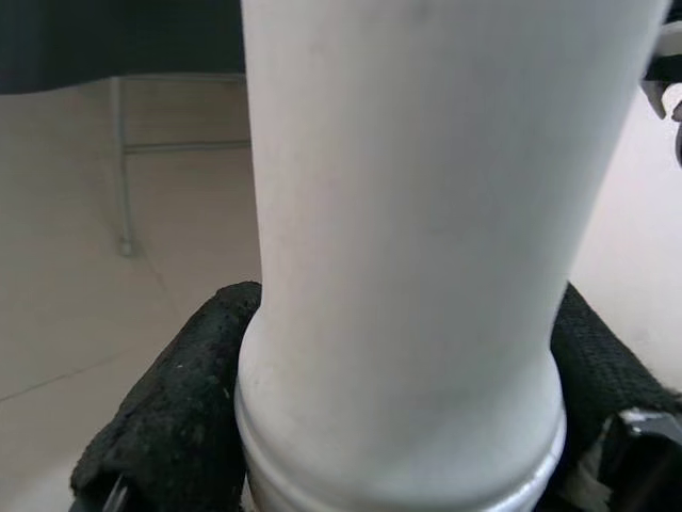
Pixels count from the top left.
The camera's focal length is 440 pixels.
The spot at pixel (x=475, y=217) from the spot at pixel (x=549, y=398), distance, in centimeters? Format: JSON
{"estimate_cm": 2.8}
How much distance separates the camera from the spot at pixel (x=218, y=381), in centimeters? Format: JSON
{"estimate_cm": 6.2}
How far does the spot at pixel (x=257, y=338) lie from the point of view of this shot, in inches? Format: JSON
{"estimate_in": 2.5}
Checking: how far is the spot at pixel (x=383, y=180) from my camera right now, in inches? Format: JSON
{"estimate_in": 2.1}
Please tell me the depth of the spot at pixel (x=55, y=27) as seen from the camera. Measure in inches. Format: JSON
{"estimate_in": 9.2}
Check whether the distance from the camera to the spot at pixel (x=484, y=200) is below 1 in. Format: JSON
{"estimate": false}
